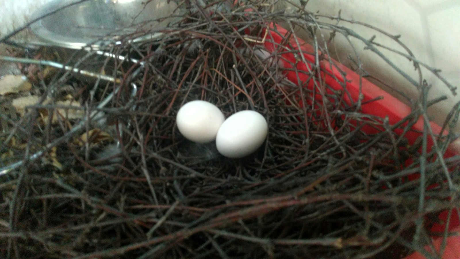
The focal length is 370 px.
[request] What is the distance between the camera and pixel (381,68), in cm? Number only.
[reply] 28.8
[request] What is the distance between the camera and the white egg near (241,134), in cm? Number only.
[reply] 23.8
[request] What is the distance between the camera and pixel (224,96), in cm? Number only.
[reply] 28.3
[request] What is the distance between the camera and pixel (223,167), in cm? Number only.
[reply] 25.7
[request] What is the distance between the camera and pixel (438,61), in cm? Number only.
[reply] 24.9
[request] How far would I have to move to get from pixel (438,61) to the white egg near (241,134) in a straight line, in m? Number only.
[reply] 0.143
